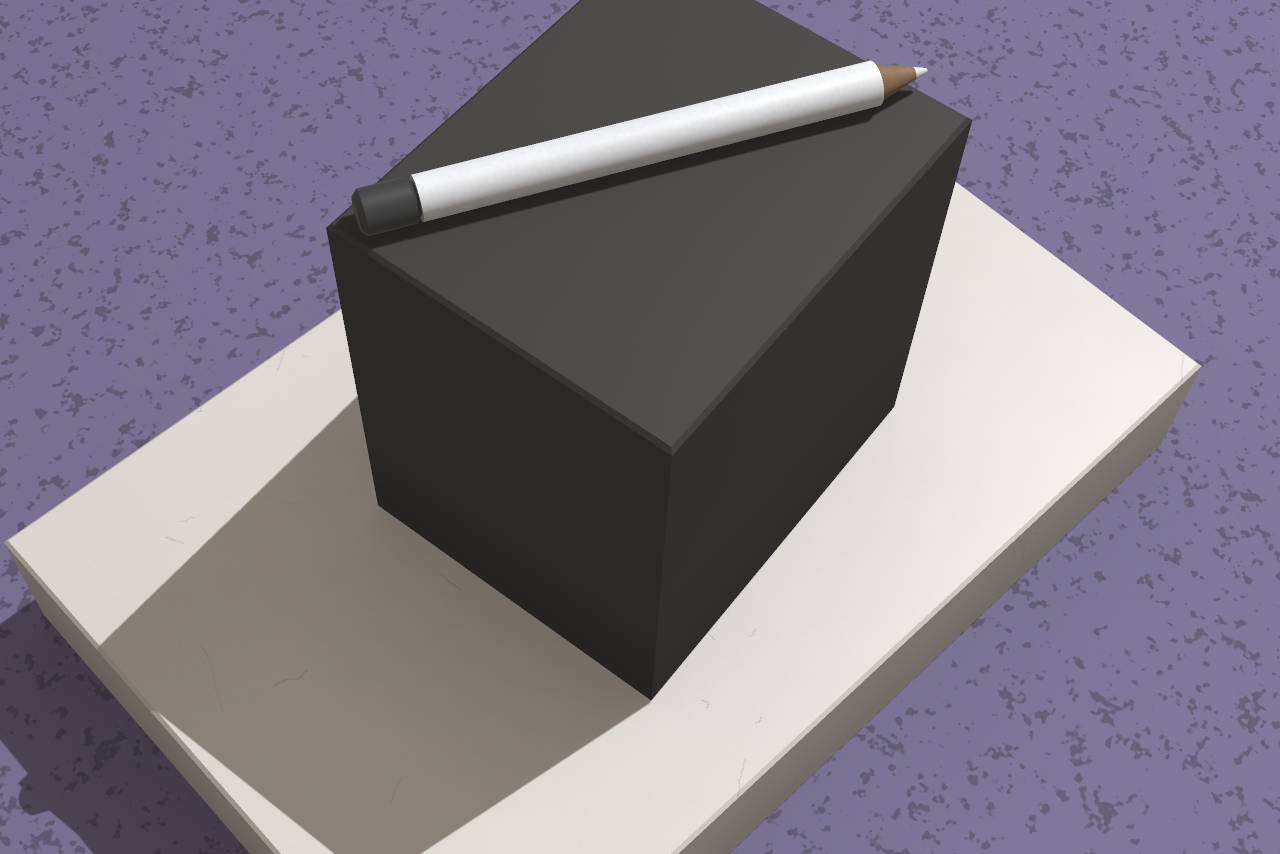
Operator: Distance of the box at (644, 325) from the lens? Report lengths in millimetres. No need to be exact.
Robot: 279 mm
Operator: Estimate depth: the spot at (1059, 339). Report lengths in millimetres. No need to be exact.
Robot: 393 mm
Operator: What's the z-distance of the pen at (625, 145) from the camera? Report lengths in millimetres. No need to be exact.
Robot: 290 mm
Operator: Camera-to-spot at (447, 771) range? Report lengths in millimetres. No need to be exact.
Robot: 335 mm
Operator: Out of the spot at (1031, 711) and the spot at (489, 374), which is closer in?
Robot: the spot at (489, 374)
